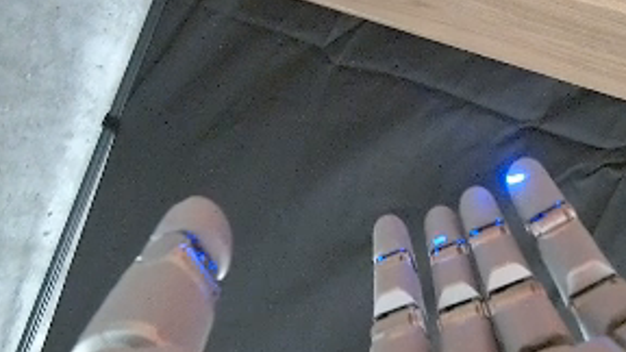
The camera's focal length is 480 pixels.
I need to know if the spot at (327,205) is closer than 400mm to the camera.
no

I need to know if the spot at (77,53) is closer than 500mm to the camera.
no

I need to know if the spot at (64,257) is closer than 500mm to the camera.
no

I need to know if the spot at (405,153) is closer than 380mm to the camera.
no

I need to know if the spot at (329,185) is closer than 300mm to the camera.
no

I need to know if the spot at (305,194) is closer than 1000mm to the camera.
yes

